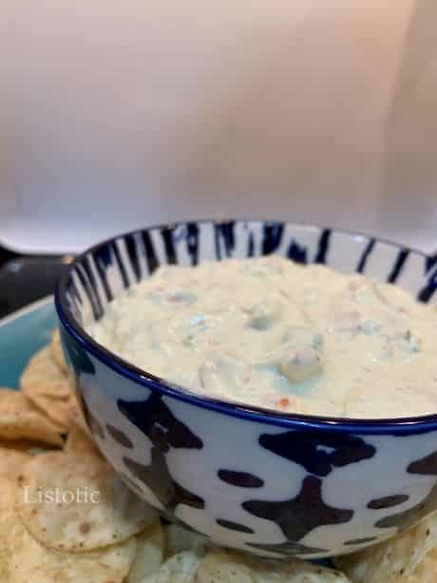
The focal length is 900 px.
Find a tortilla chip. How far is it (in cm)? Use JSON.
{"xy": [262, 571], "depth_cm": 30.7}
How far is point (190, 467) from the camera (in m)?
0.28
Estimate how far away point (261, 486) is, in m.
0.27
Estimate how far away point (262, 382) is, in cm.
30.6
